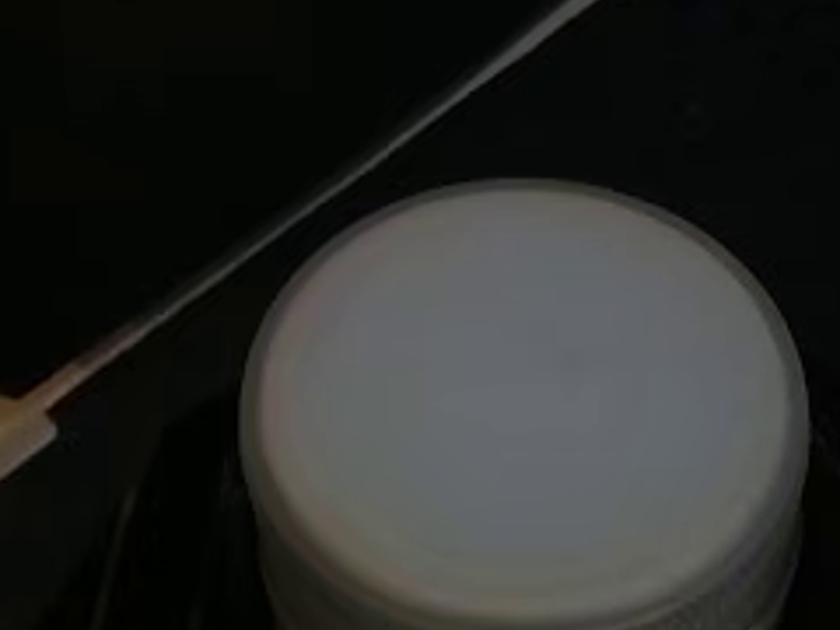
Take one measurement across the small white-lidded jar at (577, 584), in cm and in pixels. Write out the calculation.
Actual span ≈ 2.9 cm
Opposite edges: (268, 587), (790, 582)
Span in the image = √((790 − 268)² + (587 − 582)²) = 522 px
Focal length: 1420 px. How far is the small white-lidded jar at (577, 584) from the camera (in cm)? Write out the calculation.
Depth = focal length × actual span ÷ span in the image = 1420 × 2.9 ÷ 522 = 7.9 cm
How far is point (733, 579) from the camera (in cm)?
7.5
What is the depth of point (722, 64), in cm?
64.8
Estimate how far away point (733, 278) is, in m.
0.09
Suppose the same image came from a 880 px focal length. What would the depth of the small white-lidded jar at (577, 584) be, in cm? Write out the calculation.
Depth = focal length × actual span ÷ span in the image = 880 × 2.9 ÷ 522 = 4.9 cm
